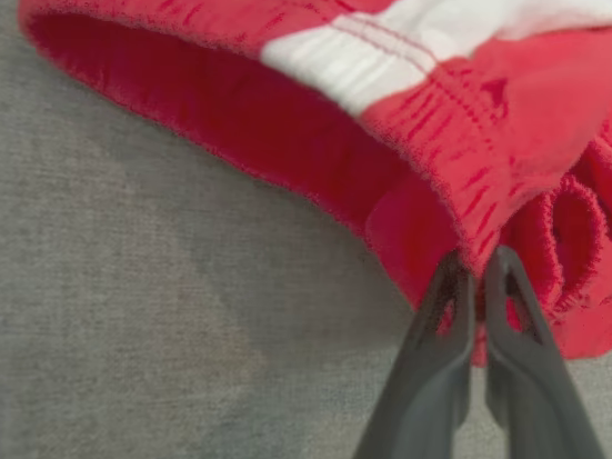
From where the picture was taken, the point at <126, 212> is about 149 millimeters away.
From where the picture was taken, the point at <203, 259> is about 153 millimeters away.
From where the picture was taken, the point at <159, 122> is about 159 millimeters away.
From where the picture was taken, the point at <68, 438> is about 132 millimeters away.
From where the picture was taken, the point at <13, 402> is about 131 millimeters away.
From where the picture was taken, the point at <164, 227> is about 152 millimeters away.
